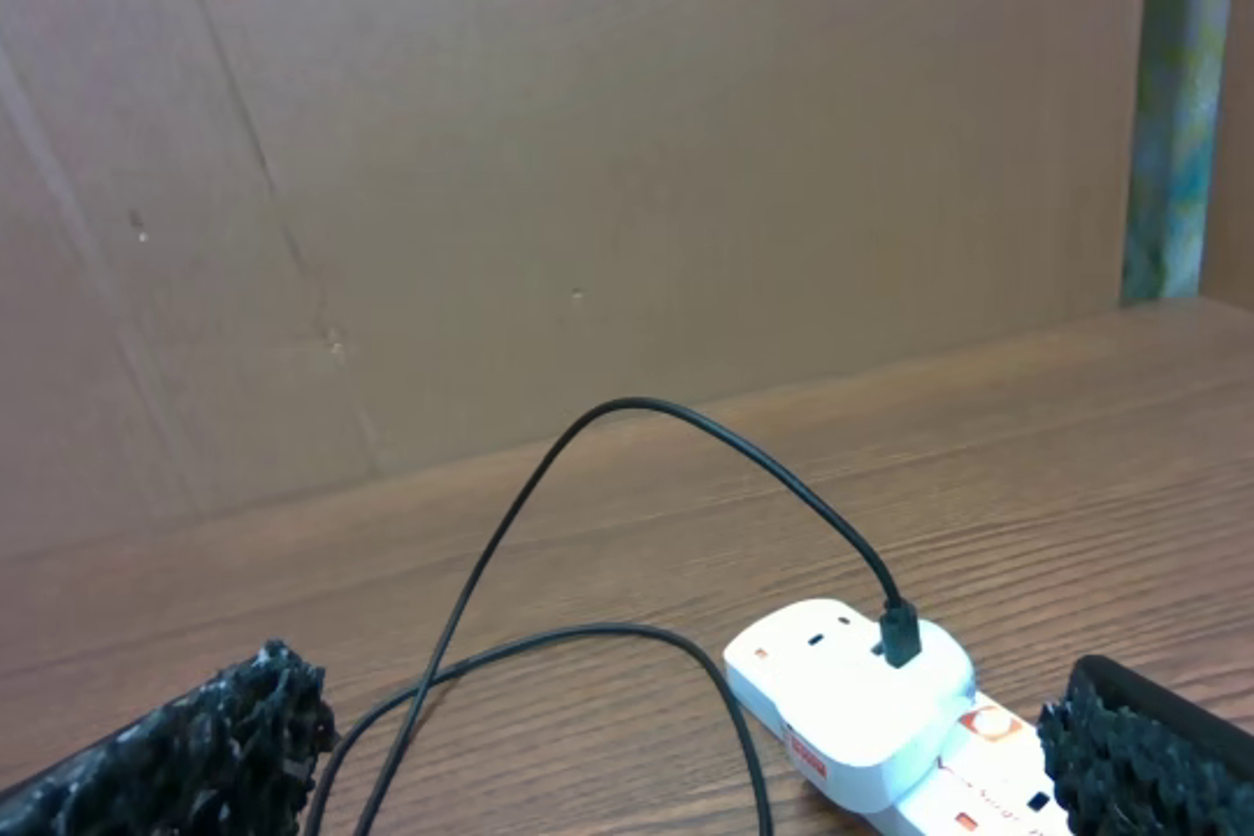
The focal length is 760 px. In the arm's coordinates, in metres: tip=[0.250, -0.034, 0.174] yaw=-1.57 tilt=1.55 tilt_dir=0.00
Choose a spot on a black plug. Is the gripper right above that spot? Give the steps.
Black plug: at (897, 632)
Spot straight below the gripper: below the image
Gap right in the image ≈ 0.049 m
Gap up in the image ≈ 0.134 m
Image right, in the arm's axes = (cos(yaw), sin(yaw)) = (cos(-1.57), sin(-1.57)) = (0.001, -1.000)
Image up, in the arm's axes = (-sin(yaw), cos(yaw)) = (1.000, 0.001)
Move = gap right * image right + gap up * image up = 0.049 * (0.001, -1.000) + 0.134 * (1.000, 0.001) = (0.134, -0.049) m
New position = tip + move = (0.250, -0.034) + (0.134, -0.049) = (0.384, -0.083) m
Length of the move = sqrt(0.134^2 + (-0.049)^2) = 0.143 m
Lined up (within 0.02 m)? 0.143 >= 0.02, so no
